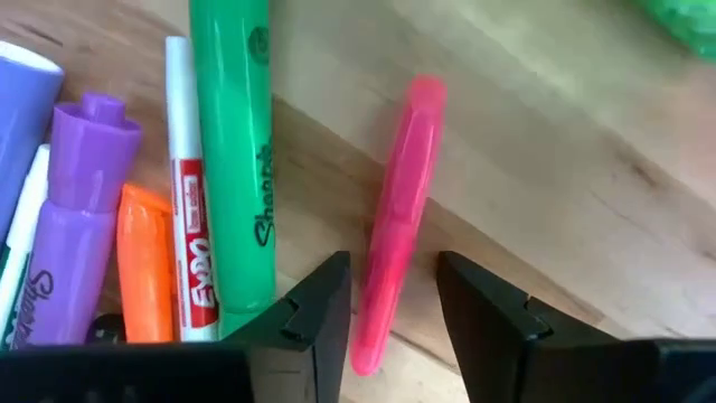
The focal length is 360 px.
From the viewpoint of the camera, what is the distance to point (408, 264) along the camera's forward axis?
4.21 inches

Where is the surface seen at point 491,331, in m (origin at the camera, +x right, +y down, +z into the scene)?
(0.025, 0.026, 0.071)

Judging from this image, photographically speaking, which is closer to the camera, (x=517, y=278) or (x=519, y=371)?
(x=519, y=371)

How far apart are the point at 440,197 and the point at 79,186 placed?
0.093 metres

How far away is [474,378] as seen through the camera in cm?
8.0

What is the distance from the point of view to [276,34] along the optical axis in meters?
0.093

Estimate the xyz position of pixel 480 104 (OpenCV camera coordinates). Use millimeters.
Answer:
(32, -26, 98)

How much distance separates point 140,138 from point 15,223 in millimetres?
41

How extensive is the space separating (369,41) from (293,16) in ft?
0.067

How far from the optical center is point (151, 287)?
0.099 meters

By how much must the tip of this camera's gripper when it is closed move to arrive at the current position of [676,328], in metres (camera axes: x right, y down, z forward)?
(0.089, 0.022, 0.005)

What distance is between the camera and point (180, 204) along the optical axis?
91 millimetres

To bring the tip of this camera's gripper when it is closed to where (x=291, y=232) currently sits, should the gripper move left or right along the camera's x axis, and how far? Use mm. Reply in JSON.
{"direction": "left", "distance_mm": 31}

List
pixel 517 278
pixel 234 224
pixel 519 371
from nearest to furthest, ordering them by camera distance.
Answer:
1. pixel 519 371
2. pixel 234 224
3. pixel 517 278

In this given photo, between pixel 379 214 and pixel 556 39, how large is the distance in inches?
2.61

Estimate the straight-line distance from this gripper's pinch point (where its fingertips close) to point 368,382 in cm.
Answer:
4.0

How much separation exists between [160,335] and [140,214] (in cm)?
3.5

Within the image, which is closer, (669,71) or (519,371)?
(519,371)

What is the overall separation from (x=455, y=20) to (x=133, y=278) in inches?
4.34

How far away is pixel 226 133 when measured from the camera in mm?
83

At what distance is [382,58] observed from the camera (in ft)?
0.312

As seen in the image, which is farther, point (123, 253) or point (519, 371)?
point (123, 253)

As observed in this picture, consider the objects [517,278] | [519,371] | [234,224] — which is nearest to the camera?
[519,371]

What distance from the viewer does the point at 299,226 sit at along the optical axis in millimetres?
103

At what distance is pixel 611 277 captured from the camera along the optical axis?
11.0cm

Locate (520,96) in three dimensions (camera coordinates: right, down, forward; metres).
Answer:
(0.043, -0.028, 0.098)

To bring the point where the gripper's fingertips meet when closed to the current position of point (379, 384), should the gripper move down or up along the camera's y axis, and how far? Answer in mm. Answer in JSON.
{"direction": "down", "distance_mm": 40}
